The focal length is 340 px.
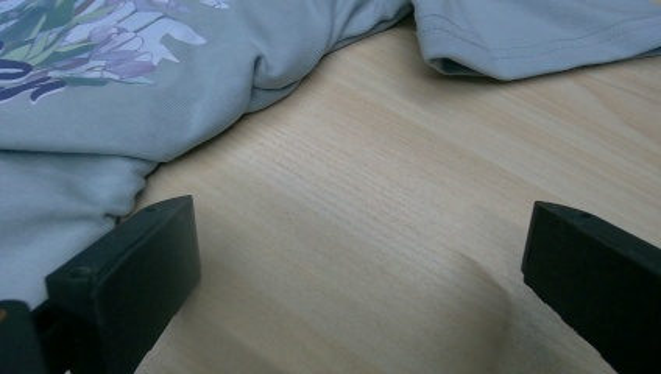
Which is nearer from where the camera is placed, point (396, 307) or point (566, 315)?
point (566, 315)

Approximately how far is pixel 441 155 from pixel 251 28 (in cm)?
9.2

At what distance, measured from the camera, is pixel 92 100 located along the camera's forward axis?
11.1 cm

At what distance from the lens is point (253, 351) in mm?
88

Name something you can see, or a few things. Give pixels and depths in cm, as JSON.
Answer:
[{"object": "sleeve", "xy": [538, 39], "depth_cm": 15.4}]

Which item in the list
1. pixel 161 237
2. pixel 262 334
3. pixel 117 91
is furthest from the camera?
pixel 117 91

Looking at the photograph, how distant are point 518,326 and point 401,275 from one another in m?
0.036

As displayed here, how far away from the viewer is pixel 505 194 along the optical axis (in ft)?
0.386

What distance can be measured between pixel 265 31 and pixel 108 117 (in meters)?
0.066

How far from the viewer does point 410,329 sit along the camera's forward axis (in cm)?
9.4

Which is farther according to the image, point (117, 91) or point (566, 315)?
point (117, 91)

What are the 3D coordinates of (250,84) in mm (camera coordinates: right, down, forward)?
(-27, -34, 114)

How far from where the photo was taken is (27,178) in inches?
3.84

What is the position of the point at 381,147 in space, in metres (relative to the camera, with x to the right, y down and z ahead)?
(0.019, -0.014, 0.123)

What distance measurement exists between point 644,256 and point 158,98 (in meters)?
0.132

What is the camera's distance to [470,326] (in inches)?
3.76

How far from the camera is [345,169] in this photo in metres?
0.117

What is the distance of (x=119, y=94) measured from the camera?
11.4 cm
